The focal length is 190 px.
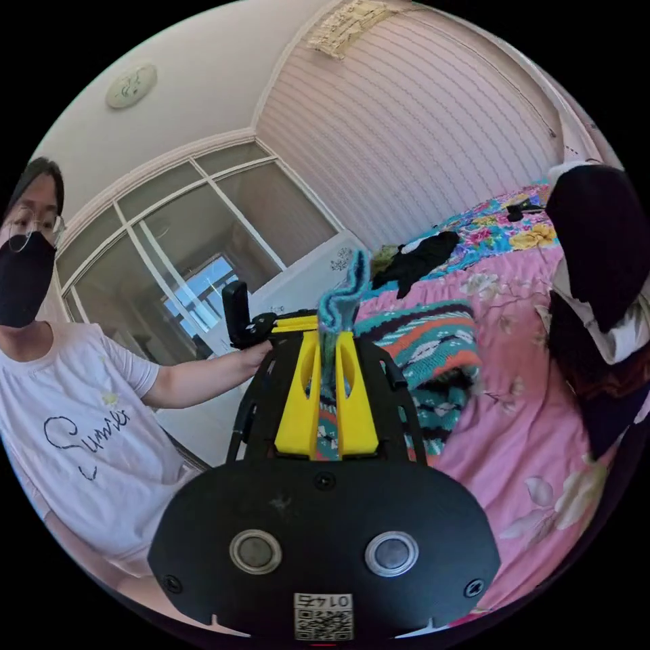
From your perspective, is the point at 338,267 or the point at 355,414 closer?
the point at 355,414

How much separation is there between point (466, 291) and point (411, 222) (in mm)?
1473

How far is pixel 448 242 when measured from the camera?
0.82 meters

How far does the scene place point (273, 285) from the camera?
5.304 feet

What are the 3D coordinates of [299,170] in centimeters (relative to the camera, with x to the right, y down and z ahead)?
(-33.5, -202.9, 188.1)

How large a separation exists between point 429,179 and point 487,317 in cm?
158.2

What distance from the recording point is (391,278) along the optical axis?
1.06 meters

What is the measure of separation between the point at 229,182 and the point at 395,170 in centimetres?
193.9

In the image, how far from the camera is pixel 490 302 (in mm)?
375

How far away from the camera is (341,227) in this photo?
2.11 m

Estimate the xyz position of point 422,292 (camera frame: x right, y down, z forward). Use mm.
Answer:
(378, -154, 683)

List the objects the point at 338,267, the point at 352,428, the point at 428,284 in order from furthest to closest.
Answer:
the point at 338,267, the point at 428,284, the point at 352,428

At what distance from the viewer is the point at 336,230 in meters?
2.15

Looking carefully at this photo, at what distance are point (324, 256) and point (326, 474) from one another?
6.544 feet

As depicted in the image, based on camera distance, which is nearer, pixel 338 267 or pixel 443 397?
pixel 443 397

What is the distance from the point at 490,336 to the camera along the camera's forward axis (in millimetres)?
317

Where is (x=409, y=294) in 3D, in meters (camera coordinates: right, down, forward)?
(0.352, -0.159, 0.745)

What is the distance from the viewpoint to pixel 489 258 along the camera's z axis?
506 mm

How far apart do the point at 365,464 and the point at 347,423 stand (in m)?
0.02

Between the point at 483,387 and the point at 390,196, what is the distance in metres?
1.92

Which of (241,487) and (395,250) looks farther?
(395,250)

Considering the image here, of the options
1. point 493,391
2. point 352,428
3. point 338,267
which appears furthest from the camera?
point 338,267

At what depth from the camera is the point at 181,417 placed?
4.268ft
